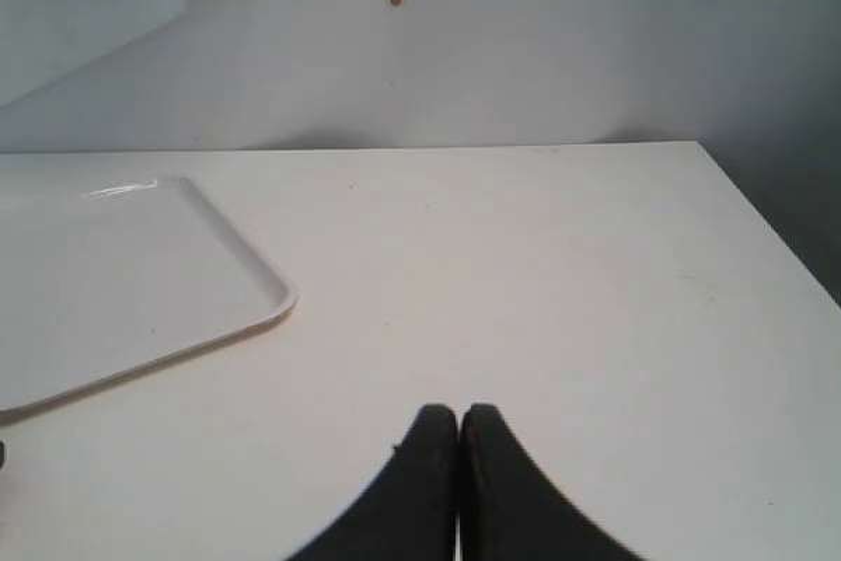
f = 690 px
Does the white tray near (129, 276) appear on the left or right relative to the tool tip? left
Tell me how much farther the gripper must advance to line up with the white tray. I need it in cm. 36.6 cm
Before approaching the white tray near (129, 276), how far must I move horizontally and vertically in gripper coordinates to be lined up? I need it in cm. 22.1 cm left, then 8.4 cm down
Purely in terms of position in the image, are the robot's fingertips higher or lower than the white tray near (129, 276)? lower
